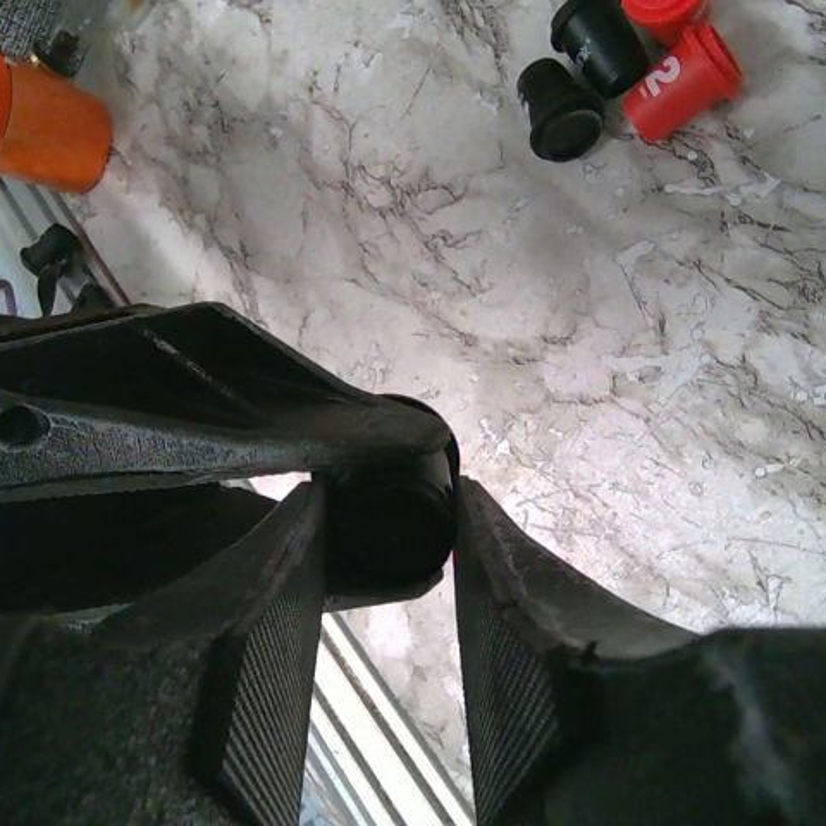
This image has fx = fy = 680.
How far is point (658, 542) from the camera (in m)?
0.309
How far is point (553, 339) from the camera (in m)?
0.339
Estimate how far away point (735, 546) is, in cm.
29.1
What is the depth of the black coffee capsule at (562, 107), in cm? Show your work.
Real size ≈ 4.6 cm
Opposite edges: (551, 59), (574, 157)
Size in the image = sqrt((574 - 551)^2 + (157 - 59)^2) = 101 px
Distance from the camera = focal length * real size / size in the image = 680 * 4.6 / 101 = 31.0 cm
